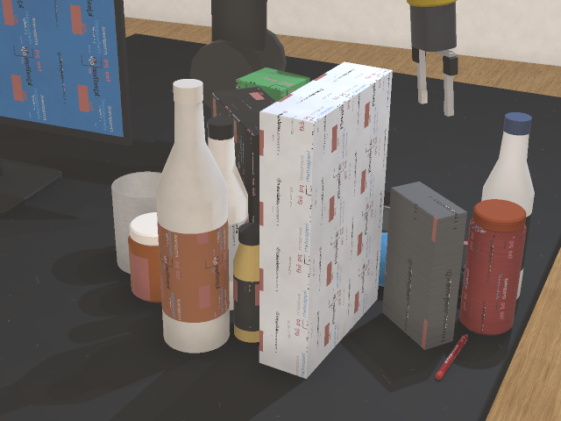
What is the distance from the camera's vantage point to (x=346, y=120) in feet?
3.030

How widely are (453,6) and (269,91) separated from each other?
26.8 centimetres

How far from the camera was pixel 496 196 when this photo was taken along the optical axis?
1.073 meters

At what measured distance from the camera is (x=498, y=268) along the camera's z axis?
3.340ft

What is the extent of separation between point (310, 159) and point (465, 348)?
31.9 centimetres

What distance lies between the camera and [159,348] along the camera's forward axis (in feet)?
3.395

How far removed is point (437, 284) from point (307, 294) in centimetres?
15.7

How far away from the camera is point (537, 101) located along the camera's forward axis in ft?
5.876

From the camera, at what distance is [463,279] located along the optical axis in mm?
1113

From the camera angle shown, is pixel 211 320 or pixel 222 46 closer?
pixel 211 320

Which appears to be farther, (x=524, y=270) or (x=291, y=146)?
(x=524, y=270)

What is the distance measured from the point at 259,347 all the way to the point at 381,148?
0.860 feet

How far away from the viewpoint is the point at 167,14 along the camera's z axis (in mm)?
4820

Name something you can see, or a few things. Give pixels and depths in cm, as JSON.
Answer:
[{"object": "bottle", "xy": [246, 284], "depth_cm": 101.4}, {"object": "jar", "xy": [493, 267], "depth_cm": 101.8}]

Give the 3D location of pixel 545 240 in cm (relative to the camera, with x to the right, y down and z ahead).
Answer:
(36.7, 4.2, 127.5)

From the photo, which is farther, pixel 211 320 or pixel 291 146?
pixel 211 320

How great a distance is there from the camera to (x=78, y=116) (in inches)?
50.51

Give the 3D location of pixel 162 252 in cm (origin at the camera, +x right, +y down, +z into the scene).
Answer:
(-12.7, 4.5, 99.0)
